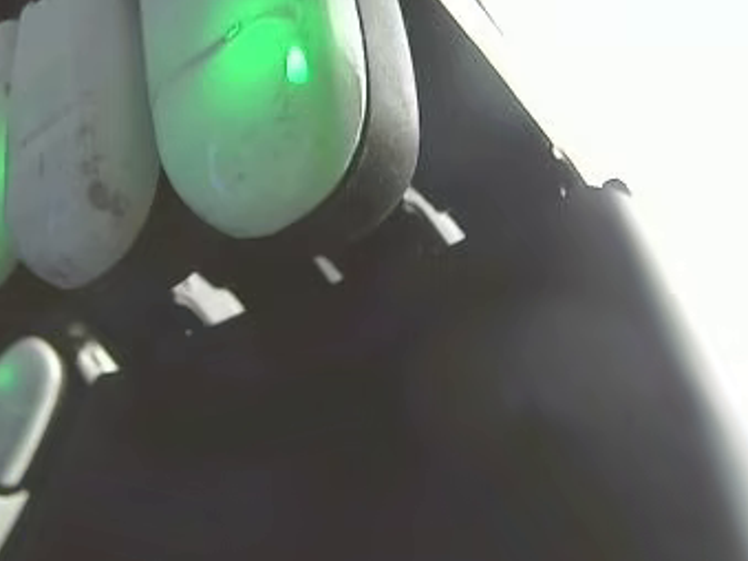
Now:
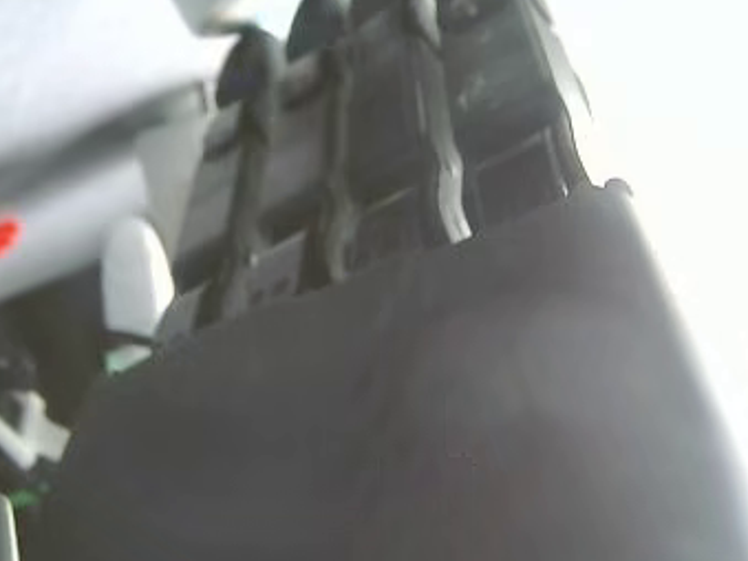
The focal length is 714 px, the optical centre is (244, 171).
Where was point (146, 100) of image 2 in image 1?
out of view
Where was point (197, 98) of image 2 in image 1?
out of view
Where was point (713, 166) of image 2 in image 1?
out of view
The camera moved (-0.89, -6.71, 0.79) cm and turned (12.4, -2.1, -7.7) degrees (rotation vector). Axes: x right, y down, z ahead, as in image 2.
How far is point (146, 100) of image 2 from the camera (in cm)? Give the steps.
Same point in image 1: out of view, so can't triangulate
Depth by eye ~ 35.1 cm
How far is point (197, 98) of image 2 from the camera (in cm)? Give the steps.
Same point in image 1: out of view, so can't triangulate
Depth by eye ~ 39.2 cm
